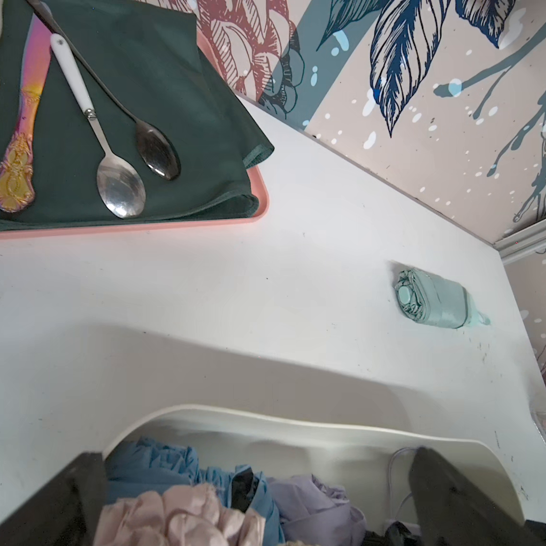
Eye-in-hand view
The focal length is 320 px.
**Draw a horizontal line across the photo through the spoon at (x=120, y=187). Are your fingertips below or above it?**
below

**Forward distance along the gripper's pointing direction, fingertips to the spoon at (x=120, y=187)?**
0.213 meters

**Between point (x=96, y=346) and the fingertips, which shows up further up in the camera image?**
point (x=96, y=346)

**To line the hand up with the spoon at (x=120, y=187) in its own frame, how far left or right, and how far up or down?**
0.116 meters to the left / 0.032 meters up

